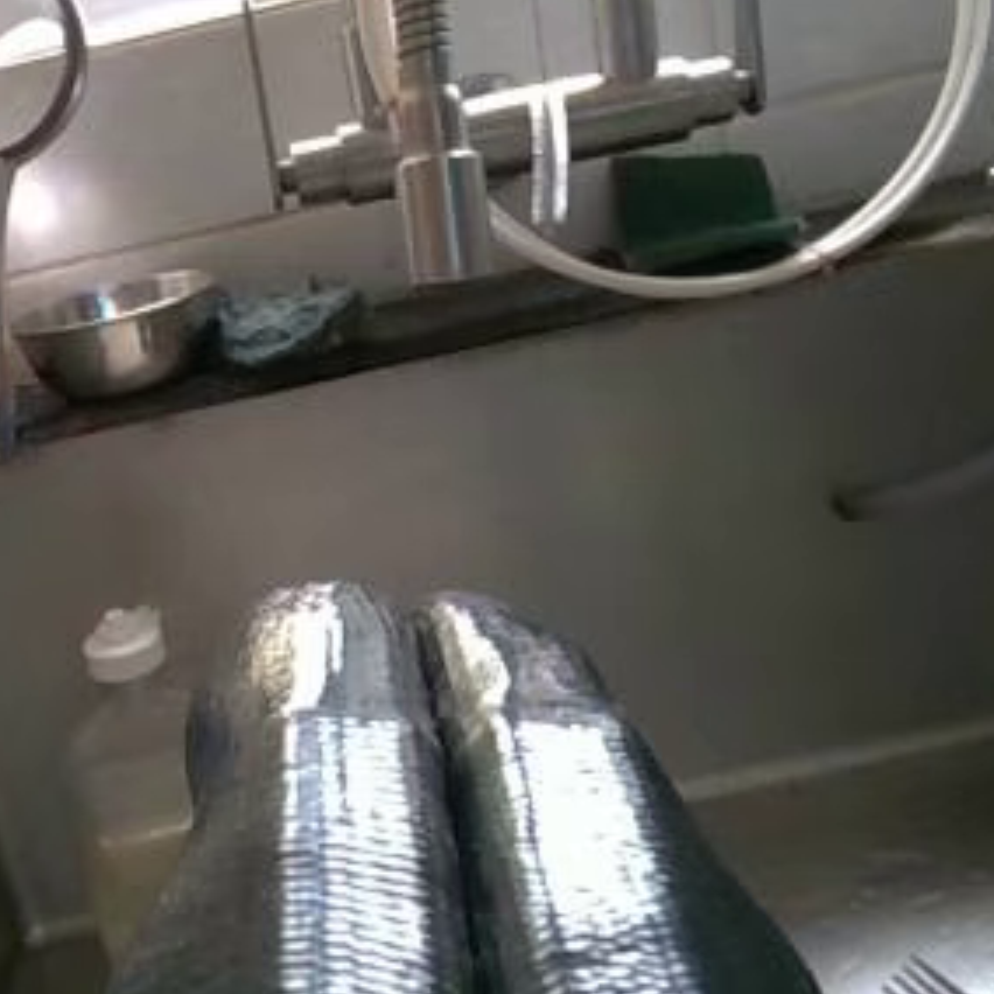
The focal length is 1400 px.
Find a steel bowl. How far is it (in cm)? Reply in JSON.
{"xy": [106, 341], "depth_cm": 53.7}
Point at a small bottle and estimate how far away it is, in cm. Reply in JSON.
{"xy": [131, 778], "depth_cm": 51.9}
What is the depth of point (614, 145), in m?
0.539
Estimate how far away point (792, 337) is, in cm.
55.3
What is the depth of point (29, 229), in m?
0.570
